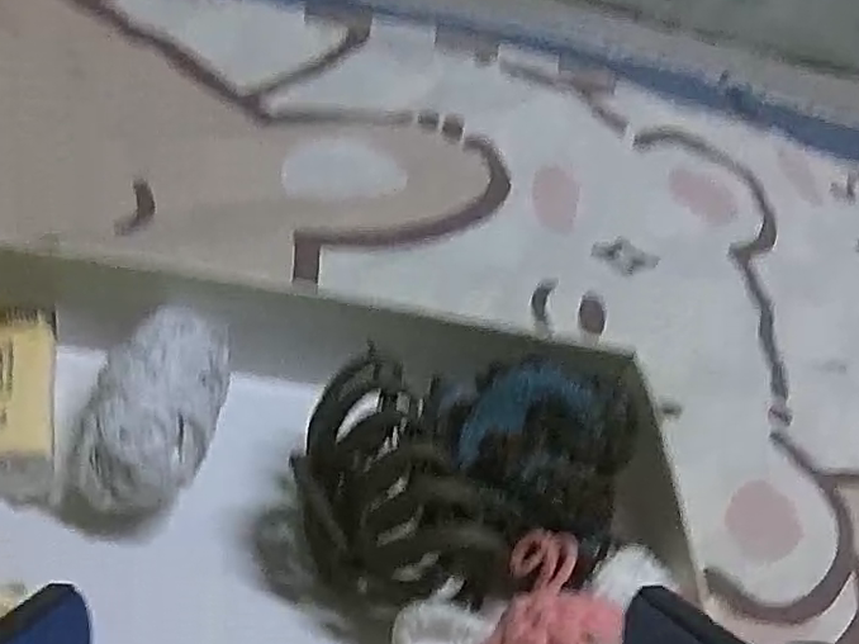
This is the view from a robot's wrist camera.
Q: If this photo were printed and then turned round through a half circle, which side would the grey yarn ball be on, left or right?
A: Right
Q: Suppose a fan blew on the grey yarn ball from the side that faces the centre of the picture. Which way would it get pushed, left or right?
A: Left
